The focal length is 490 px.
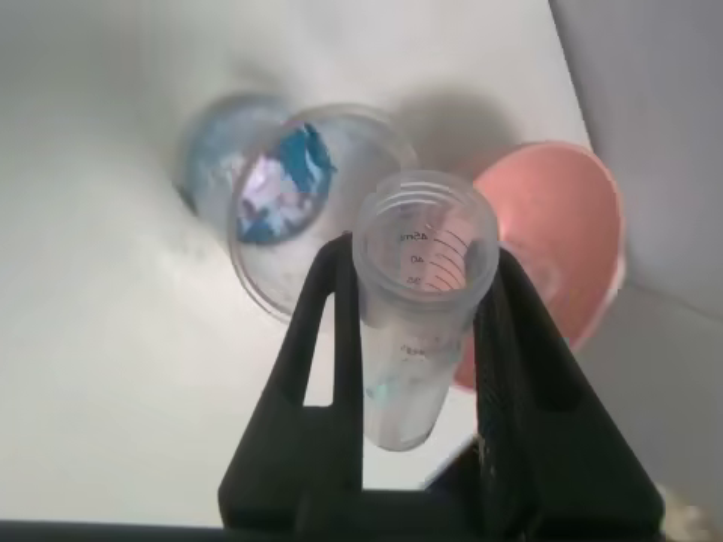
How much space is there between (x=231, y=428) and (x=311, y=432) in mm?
247

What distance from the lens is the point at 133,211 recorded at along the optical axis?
23.6 centimetres

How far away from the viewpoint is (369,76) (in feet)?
0.88

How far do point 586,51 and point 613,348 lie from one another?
13.57 inches

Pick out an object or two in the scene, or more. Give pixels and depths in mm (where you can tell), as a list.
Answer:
- beaker [309,204]
- bowl [556,247]: 325 mm

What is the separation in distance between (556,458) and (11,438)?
274mm

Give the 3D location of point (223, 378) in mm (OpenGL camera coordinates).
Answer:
(-81, -63, -289)

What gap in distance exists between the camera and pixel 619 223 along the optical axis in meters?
0.29

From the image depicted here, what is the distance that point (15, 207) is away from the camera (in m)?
0.21

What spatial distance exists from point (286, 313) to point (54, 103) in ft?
0.50

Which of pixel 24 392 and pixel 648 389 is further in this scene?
pixel 648 389

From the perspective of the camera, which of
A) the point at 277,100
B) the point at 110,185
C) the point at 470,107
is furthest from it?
the point at 470,107

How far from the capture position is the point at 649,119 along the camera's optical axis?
12.00 inches

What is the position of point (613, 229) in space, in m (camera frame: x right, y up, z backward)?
(0.155, 0.025, -0.296)

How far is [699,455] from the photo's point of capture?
1.662ft

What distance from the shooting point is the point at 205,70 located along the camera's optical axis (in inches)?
9.03

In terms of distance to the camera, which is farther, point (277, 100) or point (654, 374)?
point (654, 374)

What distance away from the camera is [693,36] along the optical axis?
0.25m
